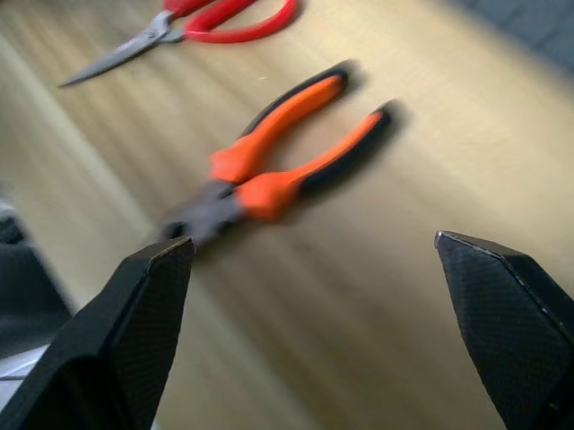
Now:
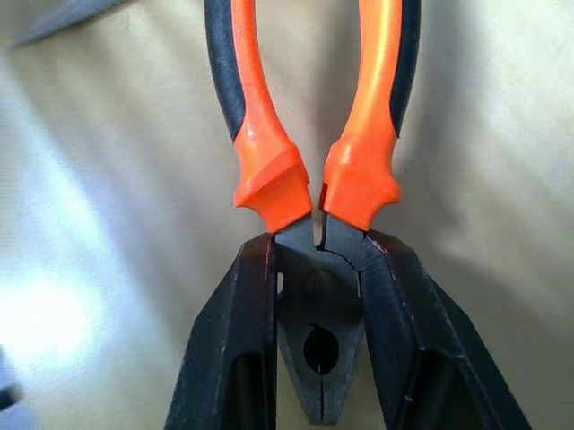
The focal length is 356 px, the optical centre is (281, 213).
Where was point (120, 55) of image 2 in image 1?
[147, 103]
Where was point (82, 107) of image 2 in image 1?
[124, 135]
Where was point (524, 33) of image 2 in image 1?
[390, 69]
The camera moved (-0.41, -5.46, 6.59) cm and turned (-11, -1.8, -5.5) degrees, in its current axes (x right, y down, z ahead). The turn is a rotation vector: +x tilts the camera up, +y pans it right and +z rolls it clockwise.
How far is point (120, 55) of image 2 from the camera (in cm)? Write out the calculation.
In image 1: (147, 103)
Lens distortion: small
With the camera's turn undone = (147, 103) rotated by (11, 1.8, 5.5) degrees = (164, 11)
Shift in x = 164 - 120 = 44 px
Pixels from centre = 164 - 281 = -117 px
Depth = (focal length · move right - pixels from centre · move ahead) / shift = (356 · (-0.41) - (-117) · 6.59) / 44 = (-145.96 - (-771.03)) / 44 = 625.07 / 44 = 14.2 cm
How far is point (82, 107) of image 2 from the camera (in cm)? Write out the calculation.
In image 1: (124, 135)
Lens distortion: small
With the camera's turn undone = (124, 135) rotated by (11, 1.8, 5.5) degrees = (139, 46)
Shift in y = 46 - 107 = -61 px
Pixels from centre = 46 - 213 = -167 px
Depth = (focal length · move down - pixels from centre · move ahead) / shift = (356 · (-5.46) - (-167) · 6.59) / (-61) = (-1943.76 - (-1100.53)) / (-61) = -843.23 / (-61) = 13.8 cm
